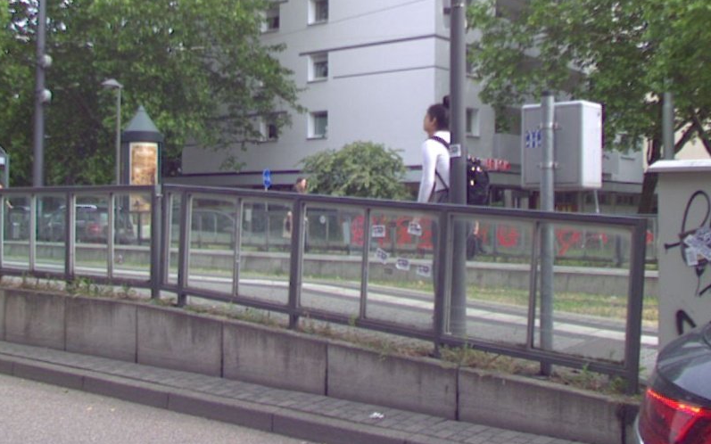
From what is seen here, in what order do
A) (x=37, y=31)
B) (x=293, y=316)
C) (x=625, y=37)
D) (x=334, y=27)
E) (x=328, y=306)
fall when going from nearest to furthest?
(x=293, y=316)
(x=328, y=306)
(x=625, y=37)
(x=37, y=31)
(x=334, y=27)

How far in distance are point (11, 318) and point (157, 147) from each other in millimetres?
24983

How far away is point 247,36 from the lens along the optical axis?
3889 cm

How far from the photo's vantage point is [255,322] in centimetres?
655

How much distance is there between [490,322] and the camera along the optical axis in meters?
6.65

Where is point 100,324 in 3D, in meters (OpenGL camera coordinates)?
(-2.15, -0.83, -7.36)

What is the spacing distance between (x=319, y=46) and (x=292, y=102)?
3974 millimetres

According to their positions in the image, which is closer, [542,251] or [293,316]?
[542,251]

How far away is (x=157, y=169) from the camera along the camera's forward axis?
107ft

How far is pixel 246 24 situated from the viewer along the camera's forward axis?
3696cm

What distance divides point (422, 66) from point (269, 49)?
7.53 m

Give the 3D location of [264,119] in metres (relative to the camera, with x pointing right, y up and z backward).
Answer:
(-4.30, 4.71, -41.47)

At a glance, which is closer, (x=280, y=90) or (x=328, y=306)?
(x=328, y=306)

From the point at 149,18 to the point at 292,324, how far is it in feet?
119

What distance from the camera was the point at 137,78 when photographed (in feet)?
118

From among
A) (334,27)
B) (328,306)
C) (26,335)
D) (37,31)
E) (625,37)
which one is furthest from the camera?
(334,27)

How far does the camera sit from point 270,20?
150 ft

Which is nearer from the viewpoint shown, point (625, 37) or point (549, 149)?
point (549, 149)

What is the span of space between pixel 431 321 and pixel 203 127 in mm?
35305

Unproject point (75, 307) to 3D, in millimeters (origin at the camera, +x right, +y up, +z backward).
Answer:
(-2452, -726, -7636)

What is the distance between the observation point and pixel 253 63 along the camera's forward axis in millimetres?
43607

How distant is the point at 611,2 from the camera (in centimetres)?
3415

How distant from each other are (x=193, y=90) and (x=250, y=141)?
967 centimetres
